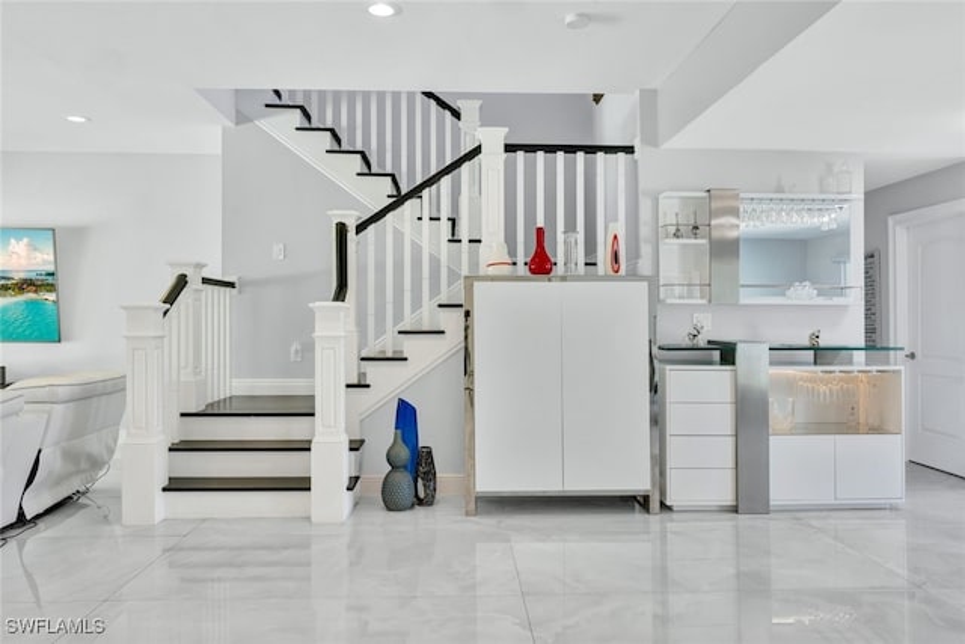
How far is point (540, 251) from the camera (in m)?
4.234
